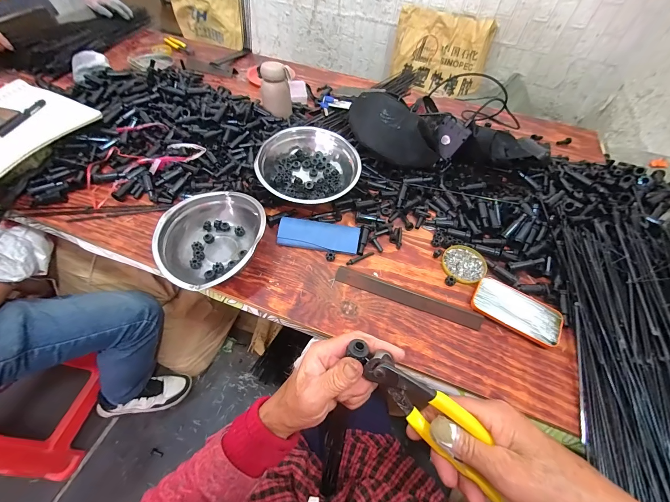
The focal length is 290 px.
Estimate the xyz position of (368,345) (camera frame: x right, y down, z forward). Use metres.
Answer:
(0.031, 0.088, 0.266)

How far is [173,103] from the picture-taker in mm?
800

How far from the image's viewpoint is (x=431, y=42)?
4.637ft

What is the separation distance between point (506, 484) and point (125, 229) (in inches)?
27.84

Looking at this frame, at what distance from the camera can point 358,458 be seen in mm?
544

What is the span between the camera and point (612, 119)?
1260 mm

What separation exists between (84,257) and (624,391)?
3.893ft

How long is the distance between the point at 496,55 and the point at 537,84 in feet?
0.892

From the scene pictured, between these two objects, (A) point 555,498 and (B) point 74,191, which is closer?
(A) point 555,498

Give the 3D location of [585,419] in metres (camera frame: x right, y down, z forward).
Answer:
(0.373, 0.251, 0.426)

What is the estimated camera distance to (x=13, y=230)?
2.168 feet

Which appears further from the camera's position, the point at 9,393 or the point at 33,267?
the point at 9,393

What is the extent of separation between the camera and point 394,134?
0.680 m

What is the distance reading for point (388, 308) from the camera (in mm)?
517

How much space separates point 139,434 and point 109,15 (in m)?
1.622

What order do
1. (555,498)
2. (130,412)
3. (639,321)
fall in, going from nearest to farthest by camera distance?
(555,498) → (639,321) → (130,412)

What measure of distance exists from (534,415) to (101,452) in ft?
4.204

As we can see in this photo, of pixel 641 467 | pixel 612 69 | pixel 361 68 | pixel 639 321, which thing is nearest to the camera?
pixel 641 467

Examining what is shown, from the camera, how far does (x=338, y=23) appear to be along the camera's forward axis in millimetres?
1666

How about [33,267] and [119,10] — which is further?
[119,10]

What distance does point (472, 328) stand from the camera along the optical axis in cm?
50.3

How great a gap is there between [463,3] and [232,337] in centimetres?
190.9

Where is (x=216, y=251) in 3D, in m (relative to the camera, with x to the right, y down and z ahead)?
(-0.237, 0.001, 0.574)
